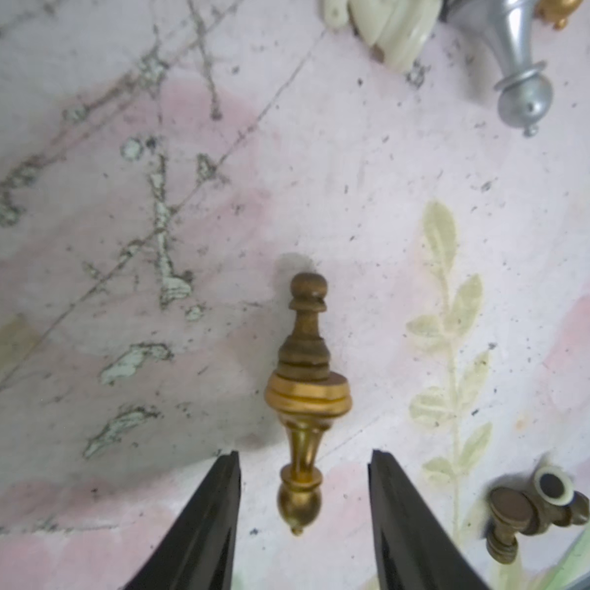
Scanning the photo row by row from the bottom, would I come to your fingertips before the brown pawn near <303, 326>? yes
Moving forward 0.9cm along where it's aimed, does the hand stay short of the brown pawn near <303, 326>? yes
